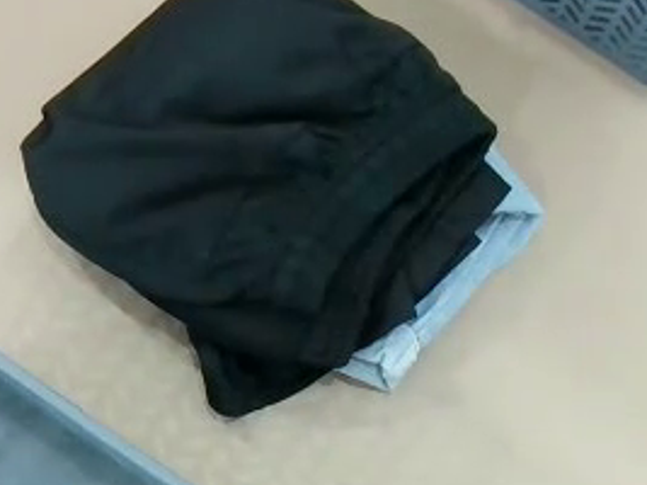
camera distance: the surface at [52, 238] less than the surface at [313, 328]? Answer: No.
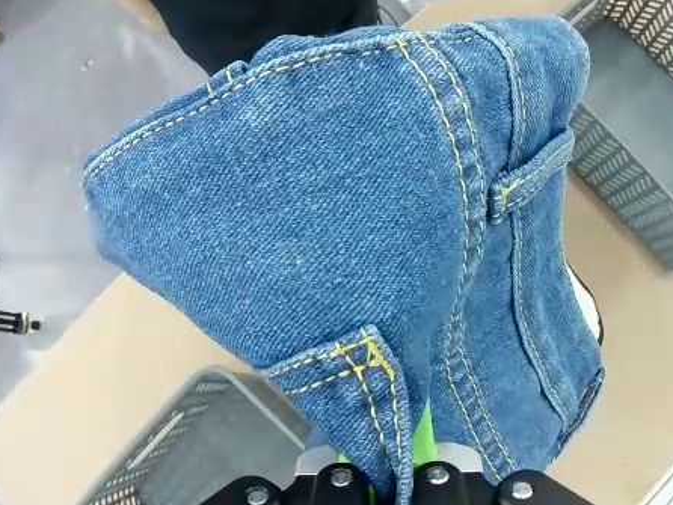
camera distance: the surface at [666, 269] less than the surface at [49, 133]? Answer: Yes.
